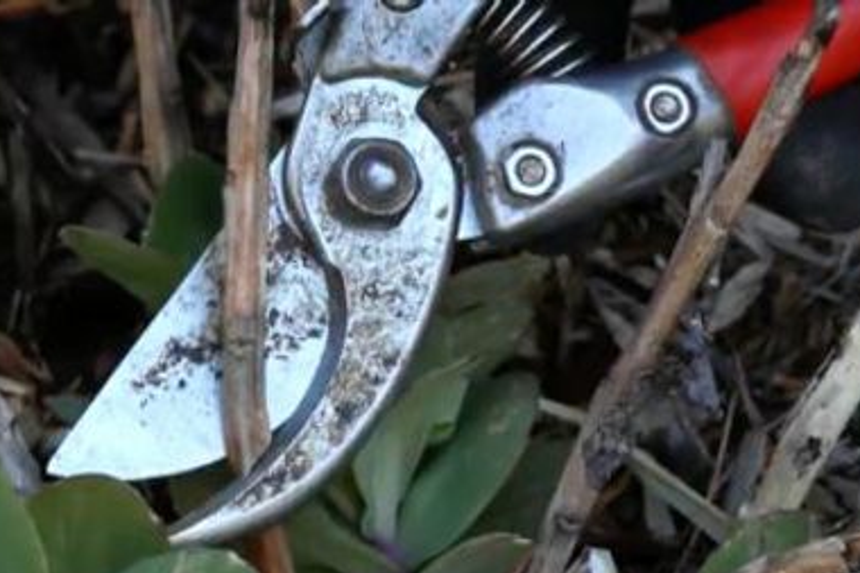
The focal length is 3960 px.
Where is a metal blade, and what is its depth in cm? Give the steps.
Pixel: (188, 365)
Edge pixels: (59, 476), (313, 259)
Span in pixels = sqrt((313 - 59)^2 + (476 - 259)^2) = 334 px
True span ≈ 6.5 cm
Distance from the camera = focal length * true span / span in pixels = 3960 * 6.5 / 334 = 77.1 cm
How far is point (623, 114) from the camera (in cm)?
77.5
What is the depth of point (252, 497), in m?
0.74
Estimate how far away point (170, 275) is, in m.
0.79
